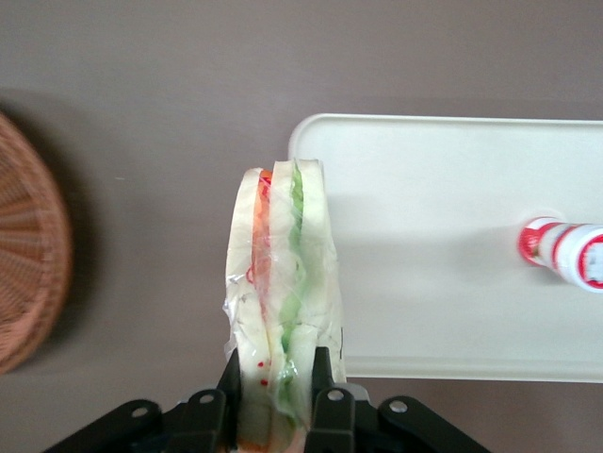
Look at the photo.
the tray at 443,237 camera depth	36.6 centimetres
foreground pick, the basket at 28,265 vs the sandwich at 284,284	The sandwich
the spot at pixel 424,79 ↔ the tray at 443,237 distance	15.3 centimetres
